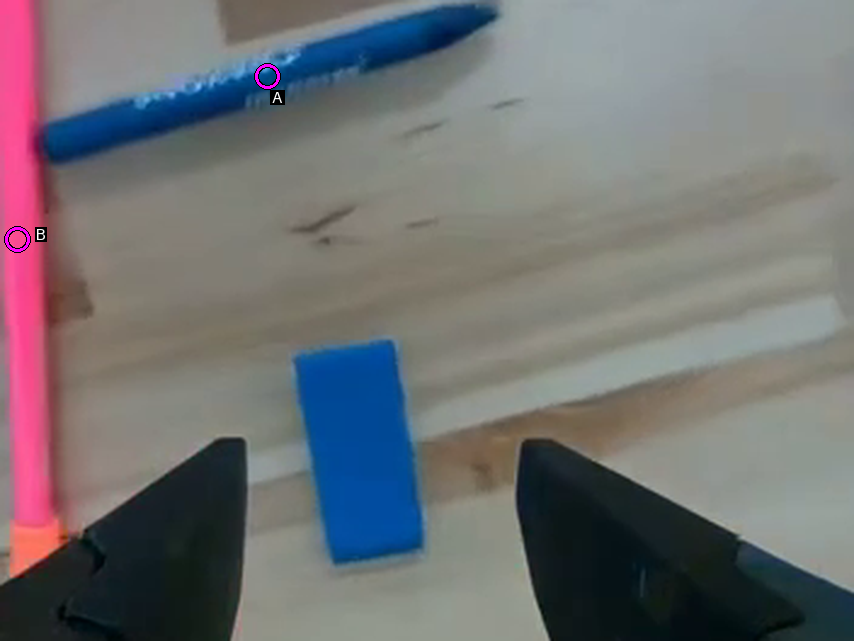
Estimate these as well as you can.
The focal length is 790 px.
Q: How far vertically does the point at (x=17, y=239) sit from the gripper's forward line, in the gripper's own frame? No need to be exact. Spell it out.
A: Twenty-two millimetres up
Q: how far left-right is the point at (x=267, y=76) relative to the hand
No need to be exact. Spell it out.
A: Twenty-one millimetres left
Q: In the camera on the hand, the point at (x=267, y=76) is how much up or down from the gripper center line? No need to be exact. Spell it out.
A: Fifty-two millimetres up
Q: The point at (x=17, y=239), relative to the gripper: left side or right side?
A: Left
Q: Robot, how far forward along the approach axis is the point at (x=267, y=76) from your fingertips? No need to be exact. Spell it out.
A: Fifty-nine millimetres
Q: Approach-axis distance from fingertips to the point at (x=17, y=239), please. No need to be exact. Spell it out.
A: Fifty-three millimetres
